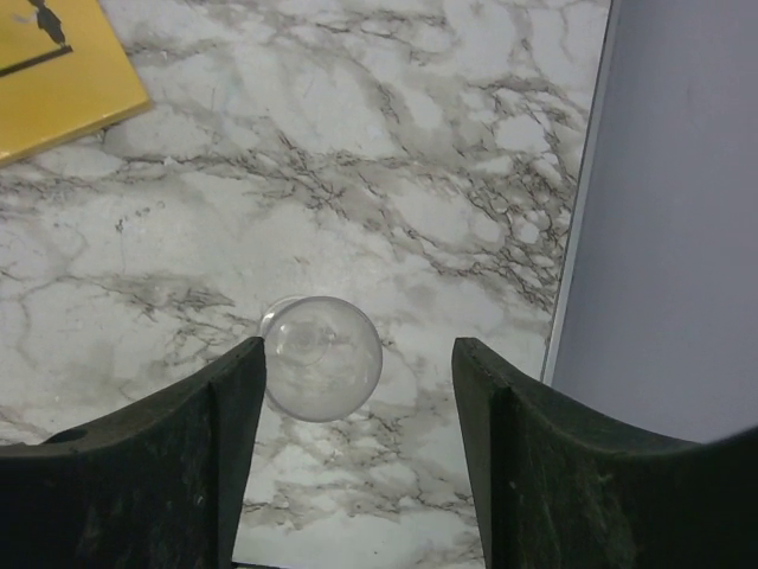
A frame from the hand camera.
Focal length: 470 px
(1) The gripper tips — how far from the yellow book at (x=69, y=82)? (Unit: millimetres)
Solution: Estimated at 363 mm.
